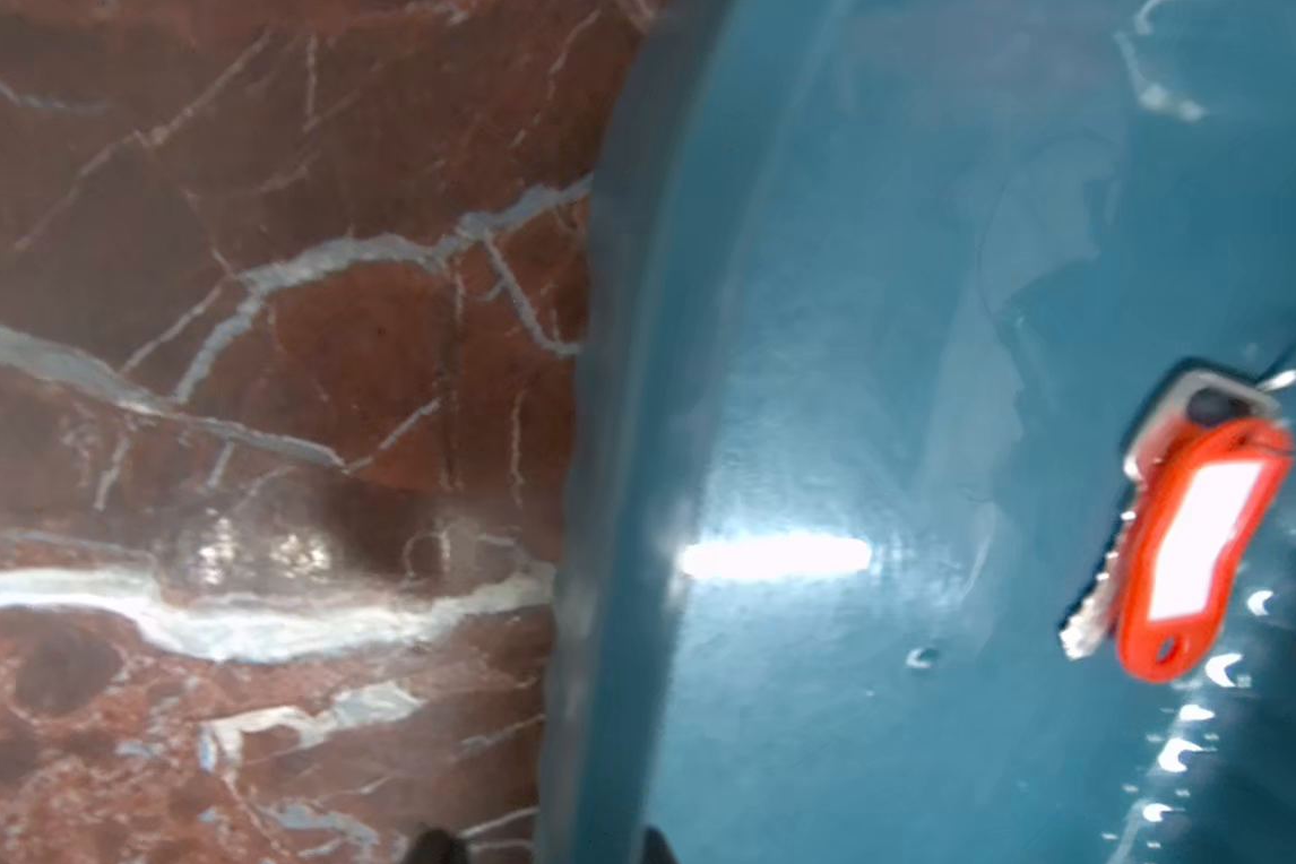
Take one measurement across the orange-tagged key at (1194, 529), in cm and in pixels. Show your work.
Physical size ≈ 4.8 cm
Opposite edges: (1132, 673), (1242, 419)
Size in the image = √((1242 − 1132)² + (673 − 419)²) = 277 px
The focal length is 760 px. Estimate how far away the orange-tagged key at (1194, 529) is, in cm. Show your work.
Depth = focal length × physical size / size in the image = 760 × 4.8 / 277 = 13.2 cm
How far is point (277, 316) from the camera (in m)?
0.10
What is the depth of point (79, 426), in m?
0.10
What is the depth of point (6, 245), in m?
0.09
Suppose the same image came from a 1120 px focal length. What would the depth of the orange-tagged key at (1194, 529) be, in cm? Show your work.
Depth = focal length × physical size / size in the image = 1120 × 4.8 / 277 = 19.4 cm
